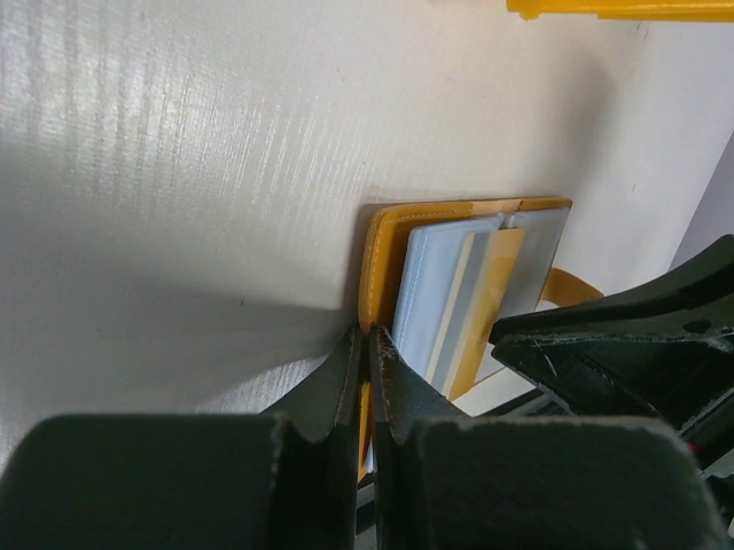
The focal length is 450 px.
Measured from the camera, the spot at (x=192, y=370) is 0.108 meters away.
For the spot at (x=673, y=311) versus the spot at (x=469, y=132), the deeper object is the spot at (x=673, y=311).
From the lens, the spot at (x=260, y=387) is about 0.127 meters away.
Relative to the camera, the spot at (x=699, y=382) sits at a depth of 0.186 meters.
